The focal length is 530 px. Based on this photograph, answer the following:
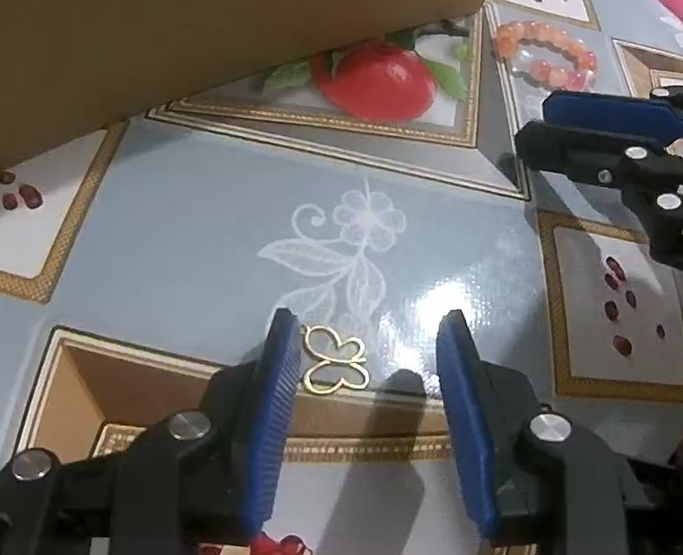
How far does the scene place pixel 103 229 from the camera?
134 millimetres

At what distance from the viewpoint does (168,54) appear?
5.53 inches

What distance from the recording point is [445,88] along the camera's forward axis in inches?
7.67

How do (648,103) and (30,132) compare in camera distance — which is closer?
(30,132)

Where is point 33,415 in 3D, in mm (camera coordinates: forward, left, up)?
(107, 72, -35)

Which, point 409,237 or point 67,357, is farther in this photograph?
point 409,237

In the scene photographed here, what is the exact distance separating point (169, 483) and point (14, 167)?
0.117 metres

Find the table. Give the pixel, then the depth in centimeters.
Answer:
[206, 225], 14.2 centimeters

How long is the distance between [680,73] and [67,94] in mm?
302

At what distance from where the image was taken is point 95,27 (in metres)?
0.114

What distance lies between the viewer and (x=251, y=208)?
0.148 metres

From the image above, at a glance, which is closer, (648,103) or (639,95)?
(648,103)

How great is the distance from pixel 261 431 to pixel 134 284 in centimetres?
6.5

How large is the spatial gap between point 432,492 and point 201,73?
140 mm

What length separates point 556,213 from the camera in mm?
174

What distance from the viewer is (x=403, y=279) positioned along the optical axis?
0.148 metres

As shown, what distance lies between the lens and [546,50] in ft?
0.720

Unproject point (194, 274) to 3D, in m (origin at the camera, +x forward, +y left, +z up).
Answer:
(0.135, 0.038, 0.000)

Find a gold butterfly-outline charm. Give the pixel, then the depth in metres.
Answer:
(333, 360), 0.132 metres
